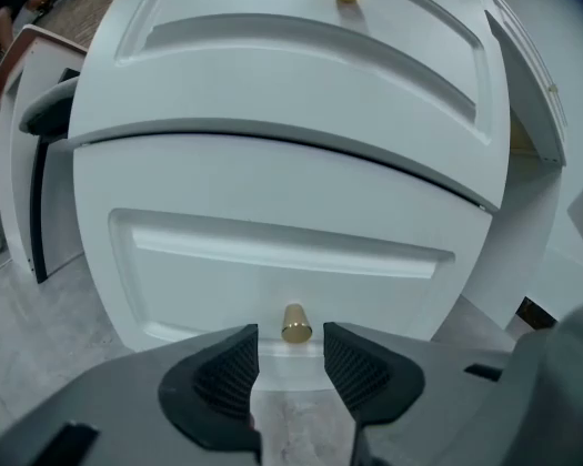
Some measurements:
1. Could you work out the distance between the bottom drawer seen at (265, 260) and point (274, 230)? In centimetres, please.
about 1.9 cm
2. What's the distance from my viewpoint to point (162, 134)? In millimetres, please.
about 80 mm
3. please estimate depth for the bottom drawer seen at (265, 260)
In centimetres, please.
about 10.1 cm
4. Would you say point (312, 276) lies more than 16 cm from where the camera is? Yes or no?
no
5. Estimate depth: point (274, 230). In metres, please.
about 0.099 m
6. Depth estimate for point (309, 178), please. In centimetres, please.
about 8.6 cm
